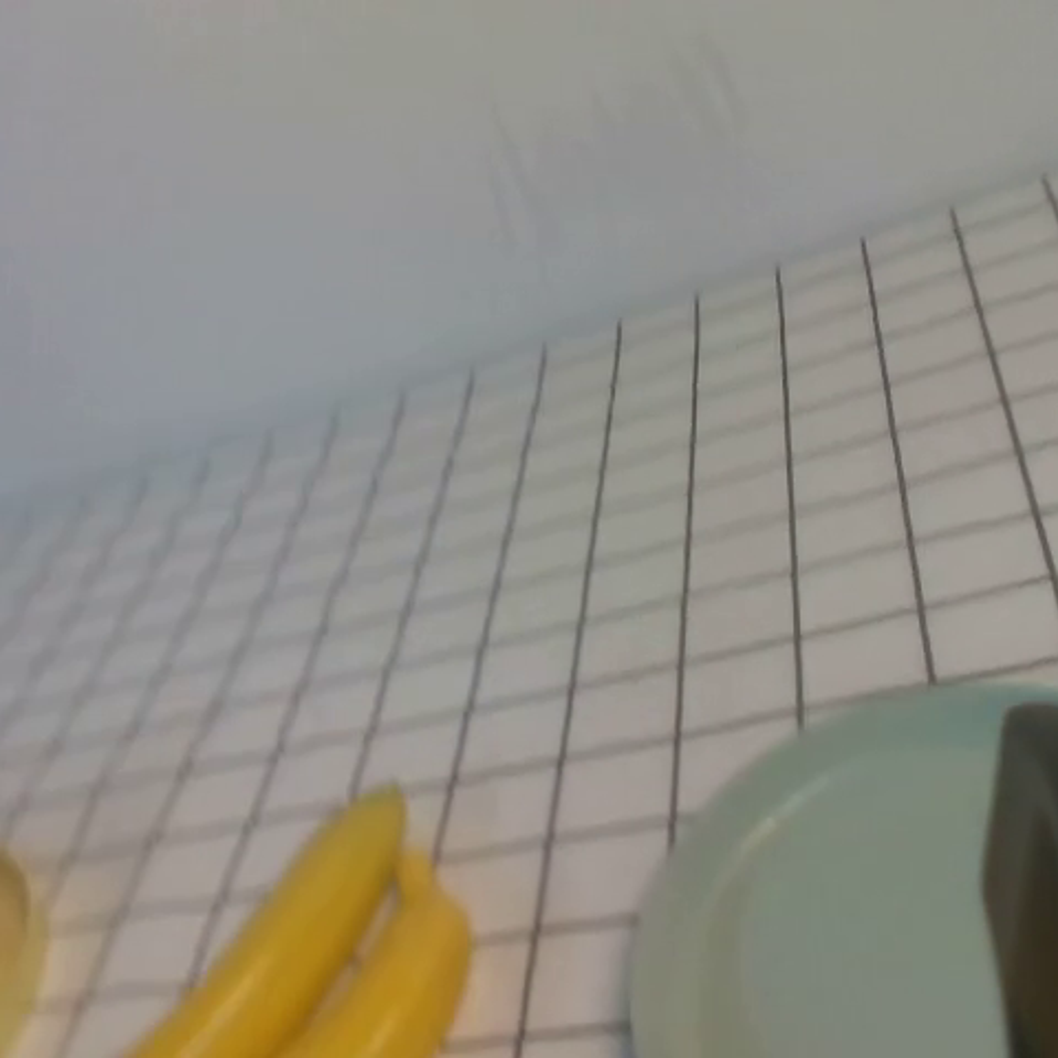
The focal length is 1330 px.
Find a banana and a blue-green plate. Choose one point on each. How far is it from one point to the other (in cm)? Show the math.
Banana: at (265, 986), depth ≈ 45.9 cm
Blue-green plate: at (812, 926), depth ≈ 43.6 cm
Difference across the image ≈ 18.5 cm
Depth difference = 45.9 − 43.6 = 2.3 cm
Total distance = √(difference across the image² + depth difference²) = √(18.5² + 2.3²) = 18.6 cm
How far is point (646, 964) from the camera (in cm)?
43.2
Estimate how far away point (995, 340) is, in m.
0.661
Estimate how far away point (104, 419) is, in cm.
86.4
